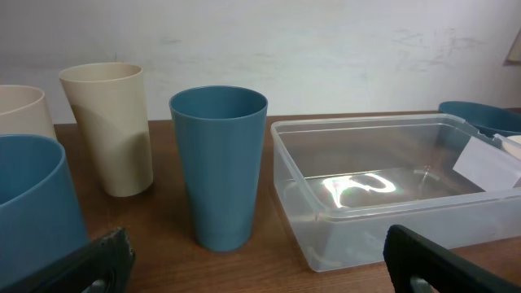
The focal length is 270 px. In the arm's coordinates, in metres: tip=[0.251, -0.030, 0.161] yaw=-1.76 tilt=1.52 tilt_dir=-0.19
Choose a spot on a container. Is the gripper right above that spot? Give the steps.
Container: at (366, 176)
Spot straight below the gripper: below the image
Offset right in the image ≈ 0.184 m
Offset up in the image ≈ 0.295 m
Image right, in the arm's axes = (cos(yaw), sin(yaw)) = (cos(-1.76), sin(-1.76)) = (-0.188, -0.982)
Image up, in the arm's axes = (-sin(yaw), cos(yaw)) = (0.982, -0.188)
Move = offset right * image right + offset up * image up = 0.184 * (-0.188, -0.982) + 0.295 * (0.982, -0.188) = (0.255, -0.236) m
New position = tip + move = (0.251, -0.030) + (0.255, -0.236) = (0.506, -0.266) m
Length of the move = sqrt(0.255^2 + (-0.236)^2) = 0.347 m
Lined up (within 0.02 m)? 0.347 >= 0.02, so no
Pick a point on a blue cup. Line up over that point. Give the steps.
Blue cup: at (217, 112)
Spot straight below the gripper: below the image
Offset right in the image ≈ -0.046 m
Offset up in the image ≈ 0.203 m
Image right, in the arm's axes = (cos(yaw), sin(yaw)) = (cos(-1.76), sin(-1.76)) = (-0.188, -0.982)
Image up, in the arm's axes = (-sin(yaw), cos(yaw)) = (0.982, -0.188)
Move = offset right * image right + offset up * image up = -0.046 * (-0.188, -0.982) + 0.203 * (0.982, -0.188) = (0.208, 0.007) m
New position = tip + move = (0.251, -0.030) + (0.208, 0.007) = (0.459, -0.023) m
Length of the move = sqrt(0.208^2 + 0.007^2) = 0.208 m
Lined up before moving (within 0.02 m)? 0.208 >= 0.02, so no
